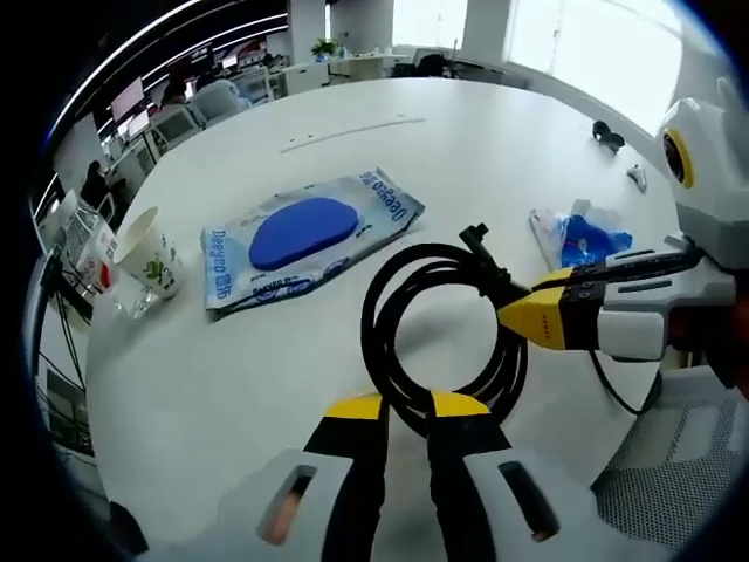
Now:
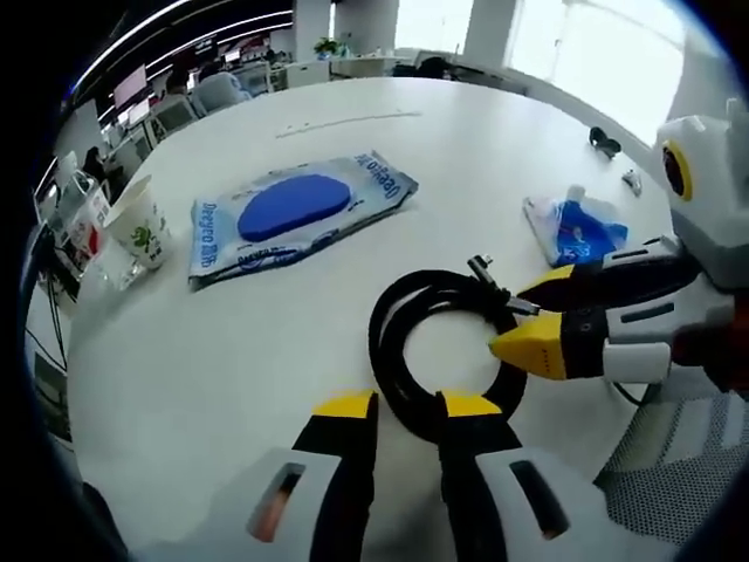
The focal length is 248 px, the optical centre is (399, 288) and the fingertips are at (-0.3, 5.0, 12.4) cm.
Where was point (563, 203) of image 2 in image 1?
[568, 219]
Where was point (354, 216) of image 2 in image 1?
[363, 242]
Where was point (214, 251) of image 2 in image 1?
[228, 282]
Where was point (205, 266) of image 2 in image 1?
[220, 297]
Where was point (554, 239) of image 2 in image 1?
[558, 255]
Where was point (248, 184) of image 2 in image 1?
[255, 208]
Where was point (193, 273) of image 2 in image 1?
[210, 305]
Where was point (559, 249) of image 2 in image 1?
[564, 265]
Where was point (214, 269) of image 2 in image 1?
[230, 301]
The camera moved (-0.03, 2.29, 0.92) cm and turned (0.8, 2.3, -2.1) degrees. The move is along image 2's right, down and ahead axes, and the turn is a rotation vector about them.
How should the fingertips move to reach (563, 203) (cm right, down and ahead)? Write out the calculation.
In image 1: (568, 219)
Lens distortion: too large to triangulate
Depth ≈ 18.9 cm
Right of the camera ≈ 15.7 cm
Down from the camera ≈ -8.2 cm
Offset = (right, down, depth) - fingertips = (15.7, -8.2, 18.9) - (-0.3, 5.0, 12.4) = (16.0, -13.2, 6.5) cm
If I closed now, would that point be between the fingertips? no
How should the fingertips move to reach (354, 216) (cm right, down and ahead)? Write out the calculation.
In image 1: (363, 242)
Lens distortion: too large to triangulate
Depth ≈ 20.6 cm
Right of the camera ≈ -3.9 cm
Down from the camera ≈ -6.3 cm
Offset = (right, down, depth) - fingertips = (-3.9, -6.3, 20.6) - (-0.3, 5.0, 12.4) = (-3.6, -11.3, 8.2) cm
If I closed now, would that point be between the fingertips? no
